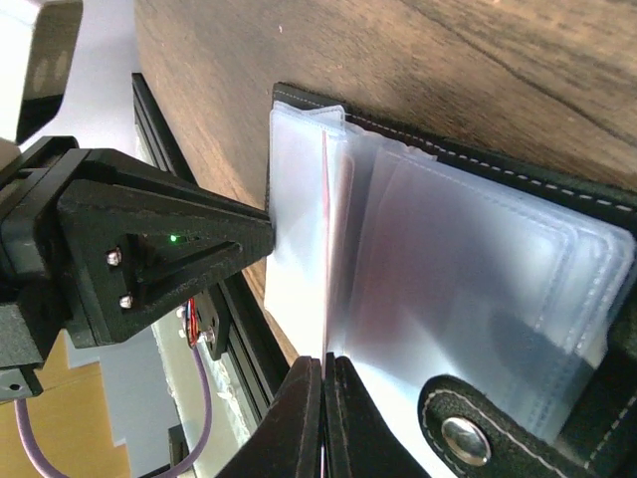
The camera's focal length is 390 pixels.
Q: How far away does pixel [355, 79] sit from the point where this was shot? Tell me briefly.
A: 5.0in.
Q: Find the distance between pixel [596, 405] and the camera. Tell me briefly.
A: 2.9in.
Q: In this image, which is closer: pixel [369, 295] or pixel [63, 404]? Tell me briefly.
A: Going with pixel [369, 295].
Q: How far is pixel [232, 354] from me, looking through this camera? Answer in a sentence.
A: It's about 12.4in away.
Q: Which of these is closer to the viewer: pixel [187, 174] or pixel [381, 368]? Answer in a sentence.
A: That would be pixel [381, 368].
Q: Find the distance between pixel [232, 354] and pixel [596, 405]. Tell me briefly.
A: Best guess: 10.9in.
